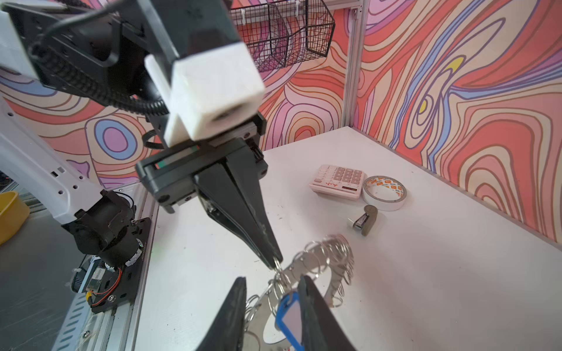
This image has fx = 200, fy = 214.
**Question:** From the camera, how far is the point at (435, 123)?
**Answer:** 51.0 cm.

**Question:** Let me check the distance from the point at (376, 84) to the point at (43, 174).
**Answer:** 83.0 cm.

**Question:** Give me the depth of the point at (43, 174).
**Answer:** 29.0 cm.

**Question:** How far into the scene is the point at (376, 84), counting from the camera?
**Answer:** 65.5 cm.

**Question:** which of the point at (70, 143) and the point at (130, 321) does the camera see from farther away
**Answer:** The point at (70, 143).

